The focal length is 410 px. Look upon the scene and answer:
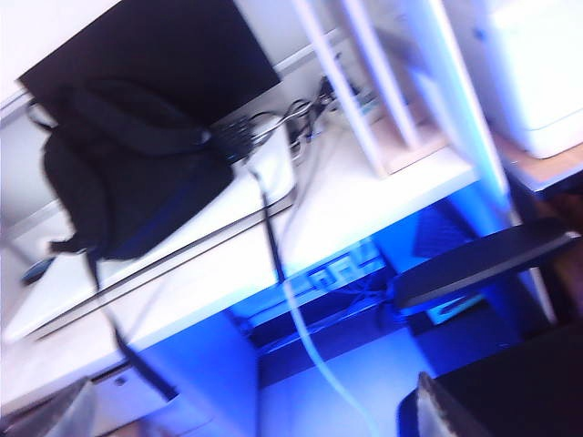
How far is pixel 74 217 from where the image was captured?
2.921 feet

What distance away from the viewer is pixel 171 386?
0.803 meters

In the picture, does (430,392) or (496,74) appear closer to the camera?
(430,392)

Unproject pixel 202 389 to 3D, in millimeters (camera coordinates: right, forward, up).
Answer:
(-254, 1124, -465)

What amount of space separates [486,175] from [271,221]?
0.358 metres

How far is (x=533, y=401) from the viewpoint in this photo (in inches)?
22.78

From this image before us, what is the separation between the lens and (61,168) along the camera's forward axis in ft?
3.133

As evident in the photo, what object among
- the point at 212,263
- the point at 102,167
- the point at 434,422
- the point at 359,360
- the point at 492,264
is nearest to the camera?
the point at 434,422

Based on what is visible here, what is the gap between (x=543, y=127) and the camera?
578 mm

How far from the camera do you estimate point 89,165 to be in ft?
3.033

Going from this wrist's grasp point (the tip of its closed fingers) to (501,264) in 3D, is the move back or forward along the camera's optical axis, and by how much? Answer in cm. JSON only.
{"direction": "forward", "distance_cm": 48.0}

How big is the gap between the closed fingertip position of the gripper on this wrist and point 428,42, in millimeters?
527

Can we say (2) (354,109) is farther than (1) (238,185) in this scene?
No

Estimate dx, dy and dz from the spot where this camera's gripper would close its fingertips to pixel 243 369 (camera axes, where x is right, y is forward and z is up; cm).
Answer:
(-17.5, 134.8, -49.2)

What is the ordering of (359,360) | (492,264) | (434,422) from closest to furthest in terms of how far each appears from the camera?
(434,422) → (492,264) → (359,360)

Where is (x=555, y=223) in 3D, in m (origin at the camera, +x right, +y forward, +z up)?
(0.369, 0.595, -0.009)

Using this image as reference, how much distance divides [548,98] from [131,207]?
74.0cm

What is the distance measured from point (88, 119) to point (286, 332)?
1.071 metres

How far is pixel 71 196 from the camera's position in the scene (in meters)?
0.917

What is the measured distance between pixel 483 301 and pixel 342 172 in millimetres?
363

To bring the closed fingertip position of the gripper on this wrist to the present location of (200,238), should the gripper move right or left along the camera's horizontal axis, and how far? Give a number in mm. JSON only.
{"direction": "left", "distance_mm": 179}

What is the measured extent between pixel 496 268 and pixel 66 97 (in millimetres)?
985

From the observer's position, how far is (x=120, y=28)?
90.6cm

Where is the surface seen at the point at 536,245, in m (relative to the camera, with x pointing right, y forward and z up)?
(0.332, 0.576, -0.039)

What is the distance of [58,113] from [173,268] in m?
0.505

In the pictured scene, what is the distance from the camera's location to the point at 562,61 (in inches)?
21.04

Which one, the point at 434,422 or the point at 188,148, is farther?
the point at 188,148
